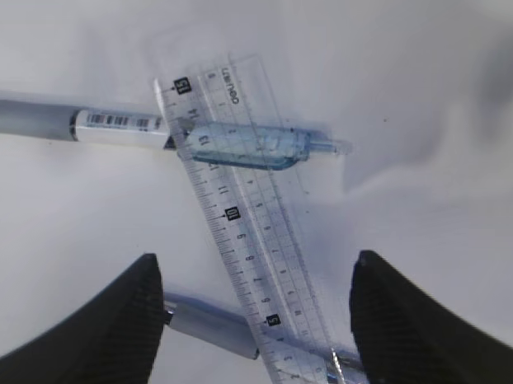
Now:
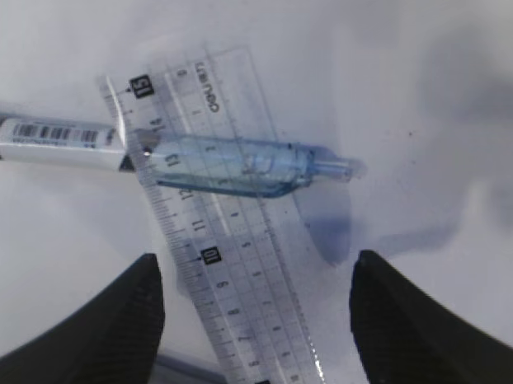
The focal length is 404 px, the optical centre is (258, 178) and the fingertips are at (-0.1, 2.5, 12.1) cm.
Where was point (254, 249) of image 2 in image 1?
[265, 209]
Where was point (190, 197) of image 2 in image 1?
[216, 168]
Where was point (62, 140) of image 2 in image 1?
[123, 125]
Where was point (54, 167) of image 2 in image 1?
[113, 148]
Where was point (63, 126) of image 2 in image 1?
[123, 115]
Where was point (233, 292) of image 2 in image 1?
[250, 243]
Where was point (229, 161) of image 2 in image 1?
[246, 141]
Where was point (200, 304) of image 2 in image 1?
[224, 252]
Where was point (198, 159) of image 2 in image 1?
[223, 139]
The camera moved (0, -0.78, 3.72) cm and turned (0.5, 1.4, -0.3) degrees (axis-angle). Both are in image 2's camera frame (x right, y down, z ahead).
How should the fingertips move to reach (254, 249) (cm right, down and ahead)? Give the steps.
In image 1: (265, 209)
Lens distortion: small
Without the rotation = (265, 209) rotated by (-0.5, -1.4, 0.3) degrees = (255, 213)
Parallax in y = 213 - 249 = -36 px
Pixels from centre = 213 - 178 = 35 px
Depth = (focal length · move down - pixels from centre · move ahead) / parallax = (404 · (-0.78) - 35 · 3.72) / (-36) = (-315.12 - 130.2) / (-36) = -445.32 / (-36) = 12.4 cm
Right of the camera = (x - centre x) · depth / focal length = (254 - 258) · 12.4 / 404 = -0.1 cm
Down from the camera = (y - centre y) · depth / focal length = (249 - 178) · 12.4 / 404 = 2.2 cm
Offset = (right, down, depth) - fingertips = (-0.1, 2.2, 12.4) - (-0.1, 2.5, 12.1) = (0.0, -0.3, 0.3) cm
Would the fingertips close on that exact spot? yes
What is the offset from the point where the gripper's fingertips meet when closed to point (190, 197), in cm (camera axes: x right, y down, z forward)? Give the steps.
In image 1: (216, 168)
Lens distortion: small
Without the rotation = (216, 168) rotated by (-0.5, -1.4, 0.3) degrees = (206, 171)
Parallax in y = 171 - 197 = -26 px
Pixels from centre = 171 - 178 = -7 px
Depth = (focal length · move down - pixels from centre · move ahead) / parallax = (404 · (-0.78) - (-7) · 3.72) / (-26) = (-315.12 - (-26.04)) / (-26) = -289.08 / (-26) = 11.1 cm
Right of the camera = (x - centre x) · depth / focal length = (190 - 258) · 11.1 / 404 = -1.9 cm
Down from the camera = (y - centre y) · depth / focal length = (197 - 178) · 11.1 / 404 = 0.5 cm
Offset = (right, down, depth) - fingertips = (-1.9, 0.5, 11.1) - (-0.1, 2.5, 12.1) = (-1.8, -2.0, -1.0) cm
Would the fingertips close on that exact spot? no
